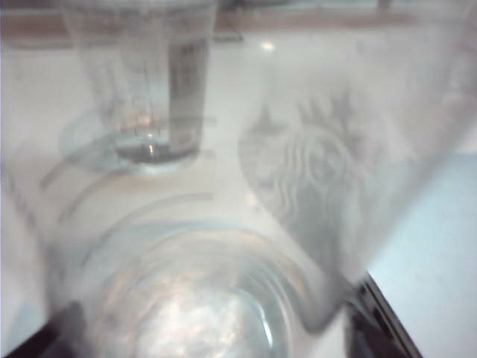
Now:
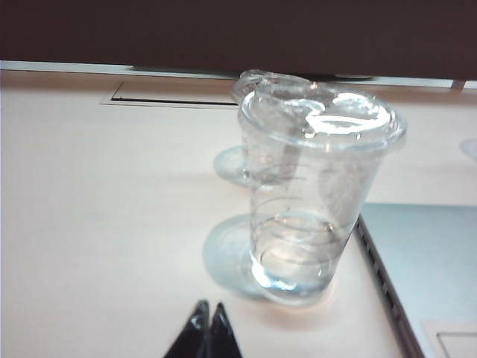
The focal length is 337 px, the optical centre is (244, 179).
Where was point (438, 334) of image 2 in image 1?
out of view
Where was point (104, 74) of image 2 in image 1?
out of view
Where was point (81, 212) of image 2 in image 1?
out of view
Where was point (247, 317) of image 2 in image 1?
out of view
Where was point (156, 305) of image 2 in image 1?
out of view
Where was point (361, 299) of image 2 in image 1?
out of view
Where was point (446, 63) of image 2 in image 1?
out of view
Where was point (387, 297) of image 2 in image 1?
out of view
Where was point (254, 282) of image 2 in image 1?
out of view
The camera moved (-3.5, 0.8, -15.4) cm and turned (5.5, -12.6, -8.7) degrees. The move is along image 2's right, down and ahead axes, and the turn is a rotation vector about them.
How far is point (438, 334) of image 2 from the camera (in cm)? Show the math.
Match in image 1: out of view, so can't triangulate
Depth by eye ≈ 22.0 cm
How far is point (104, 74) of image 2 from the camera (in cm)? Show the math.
Match in image 1: out of view, so can't triangulate
Depth by eye ≈ 66.8 cm
